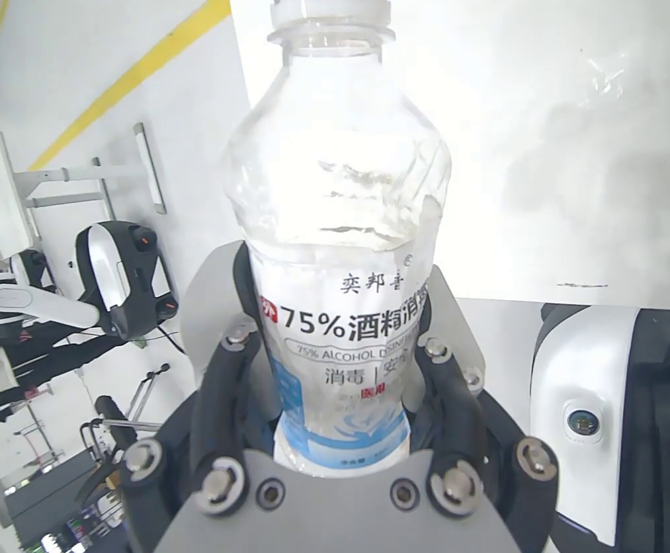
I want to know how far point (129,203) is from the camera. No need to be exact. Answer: 198 centimetres.
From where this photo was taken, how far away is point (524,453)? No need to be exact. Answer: 7 centimetres.
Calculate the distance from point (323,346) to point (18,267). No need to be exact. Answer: 423 centimetres.
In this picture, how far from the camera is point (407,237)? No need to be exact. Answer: 8 centimetres.
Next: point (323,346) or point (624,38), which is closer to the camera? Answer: Point (323,346).
